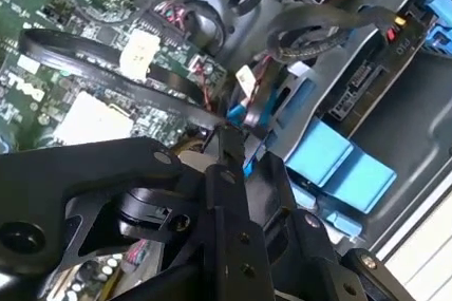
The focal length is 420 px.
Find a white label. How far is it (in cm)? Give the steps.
Location: (143, 45)
Endpoints: (125, 48), (152, 61)
Size in the image = sqrt((152 - 125)^2 + (61 - 48)^2) = 30 px
Real size: about 1.3 cm
Depth = focal length * real size / size in the image = 420 * 1.3 / 30 = 18.2 cm
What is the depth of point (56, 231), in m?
0.071
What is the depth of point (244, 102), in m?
0.264
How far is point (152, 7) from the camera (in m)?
0.286
